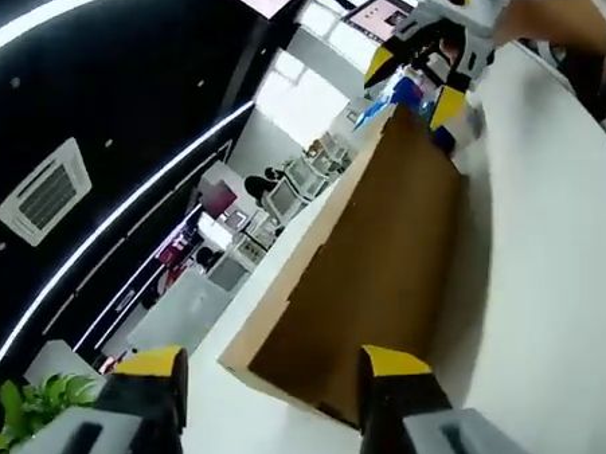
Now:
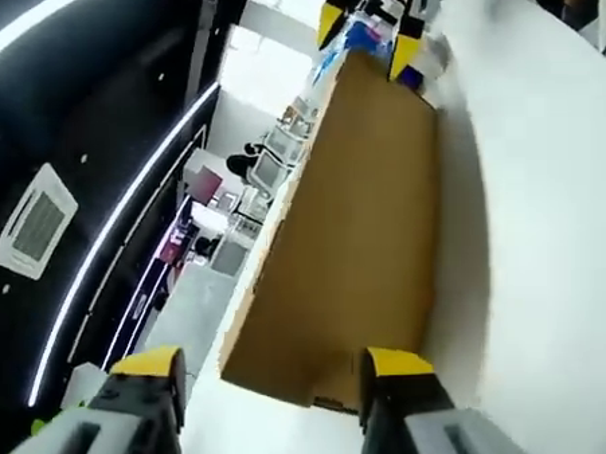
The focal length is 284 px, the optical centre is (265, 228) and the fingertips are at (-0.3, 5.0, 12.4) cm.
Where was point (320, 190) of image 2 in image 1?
[354, 227]
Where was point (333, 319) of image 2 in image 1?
[343, 335]
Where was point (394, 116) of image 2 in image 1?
[424, 176]
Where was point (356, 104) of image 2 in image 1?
[394, 160]
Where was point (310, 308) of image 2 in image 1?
[326, 328]
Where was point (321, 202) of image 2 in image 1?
[354, 237]
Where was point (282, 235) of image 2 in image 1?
[318, 257]
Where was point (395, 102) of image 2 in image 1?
[429, 162]
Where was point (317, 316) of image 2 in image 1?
[330, 336]
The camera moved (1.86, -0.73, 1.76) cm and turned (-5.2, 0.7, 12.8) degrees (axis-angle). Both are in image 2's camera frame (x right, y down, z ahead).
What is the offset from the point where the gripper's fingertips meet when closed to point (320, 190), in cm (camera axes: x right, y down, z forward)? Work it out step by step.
In image 1: (354, 227)
Lens distortion: too large to triangulate
Estimated depth ≈ 15.5 cm
Right of the camera = (x − centre x) × depth / focal length = (320 − 265) × 15.5 / 284 = 3.0 cm
Down from the camera = (y − centre y) × depth / focal length = (190 − 228) × 15.5 / 284 = -2.1 cm
From the fingertips = (right, down, depth) − fingertips = (3.0, -2.1, 15.5) − (-0.3, 5.0, 12.4) = (3.3, -7.1, 3.1) cm
Between the fingers? no
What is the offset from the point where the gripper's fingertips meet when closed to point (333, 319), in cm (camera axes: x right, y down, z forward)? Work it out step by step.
In image 1: (343, 335)
Lens distortion: too large to triangulate
Estimated depth ≈ 13.4 cm
Right of the camera ≈ 3.4 cm
Down from the camera ≈ 4.5 cm
From the fingertips = (right, down, depth) − fingertips = (3.4, 4.5, 13.4) − (-0.3, 5.0, 12.4) = (3.7, -0.5, 1.0) cm
Between the fingers? maybe
